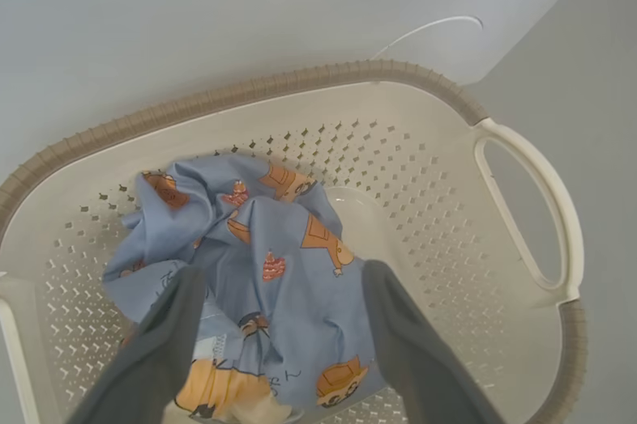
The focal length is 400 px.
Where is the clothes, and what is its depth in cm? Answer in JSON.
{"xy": [256, 244], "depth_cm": 22.7}
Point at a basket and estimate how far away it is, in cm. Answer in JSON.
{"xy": [232, 94], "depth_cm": 22.1}
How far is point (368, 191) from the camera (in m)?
0.33
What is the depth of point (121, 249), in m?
0.22
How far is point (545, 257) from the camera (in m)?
0.35
